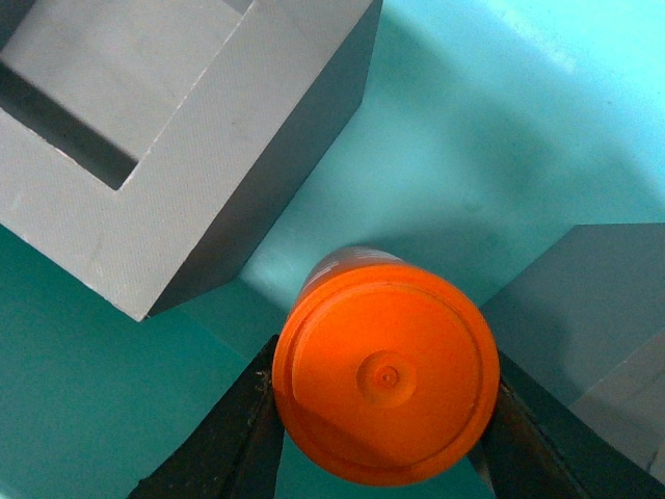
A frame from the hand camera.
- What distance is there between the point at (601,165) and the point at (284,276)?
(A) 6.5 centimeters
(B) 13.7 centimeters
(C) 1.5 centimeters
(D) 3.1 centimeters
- (B)
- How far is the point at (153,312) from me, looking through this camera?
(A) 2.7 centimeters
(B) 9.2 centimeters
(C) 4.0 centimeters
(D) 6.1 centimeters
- (B)
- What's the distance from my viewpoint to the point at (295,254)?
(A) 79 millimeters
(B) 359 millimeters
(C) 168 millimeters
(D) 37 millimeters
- (C)
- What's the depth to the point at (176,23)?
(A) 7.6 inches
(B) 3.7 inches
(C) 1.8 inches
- (B)
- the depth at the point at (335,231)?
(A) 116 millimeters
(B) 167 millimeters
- (B)
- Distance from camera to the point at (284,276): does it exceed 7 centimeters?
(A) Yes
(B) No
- (A)
